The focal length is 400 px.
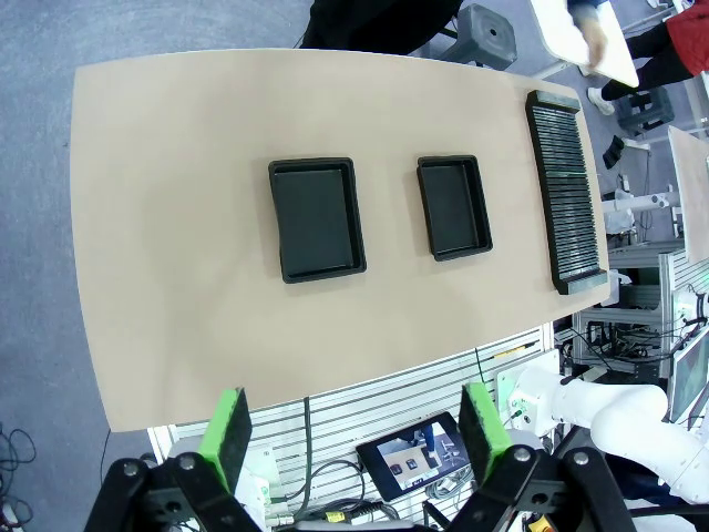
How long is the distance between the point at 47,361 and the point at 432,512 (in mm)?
1389

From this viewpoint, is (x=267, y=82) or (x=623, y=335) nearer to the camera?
(x=267, y=82)

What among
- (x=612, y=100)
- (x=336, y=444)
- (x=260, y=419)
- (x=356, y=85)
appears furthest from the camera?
(x=612, y=100)

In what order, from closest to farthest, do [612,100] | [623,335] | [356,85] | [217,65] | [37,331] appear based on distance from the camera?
[217,65], [356,85], [37,331], [623,335], [612,100]

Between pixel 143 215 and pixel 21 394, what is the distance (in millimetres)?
1243

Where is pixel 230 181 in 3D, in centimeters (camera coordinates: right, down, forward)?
(-19.3, -13.9, 59.1)

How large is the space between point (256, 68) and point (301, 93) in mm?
91

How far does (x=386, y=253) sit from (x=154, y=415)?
1.547 ft

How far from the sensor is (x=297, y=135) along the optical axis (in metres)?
0.631

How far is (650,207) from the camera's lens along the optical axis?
145.6cm

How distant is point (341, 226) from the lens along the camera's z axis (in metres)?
0.658

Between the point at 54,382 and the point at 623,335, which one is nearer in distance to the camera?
the point at 54,382

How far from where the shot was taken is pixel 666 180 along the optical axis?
2.741 metres

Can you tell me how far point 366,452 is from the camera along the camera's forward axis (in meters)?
0.799

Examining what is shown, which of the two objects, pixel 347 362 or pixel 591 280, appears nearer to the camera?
pixel 347 362

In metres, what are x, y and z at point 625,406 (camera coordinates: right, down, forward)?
(0.558, 0.279, 0.657)

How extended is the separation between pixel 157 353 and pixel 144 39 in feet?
4.540

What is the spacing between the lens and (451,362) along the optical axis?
0.906m

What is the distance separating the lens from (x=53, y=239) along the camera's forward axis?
1158 mm

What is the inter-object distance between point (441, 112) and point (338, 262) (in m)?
0.371

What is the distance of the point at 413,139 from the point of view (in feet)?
2.350

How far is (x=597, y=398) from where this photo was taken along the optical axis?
0.754 metres

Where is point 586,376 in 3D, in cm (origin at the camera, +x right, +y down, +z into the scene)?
(136.6, 62.2, 202.6)
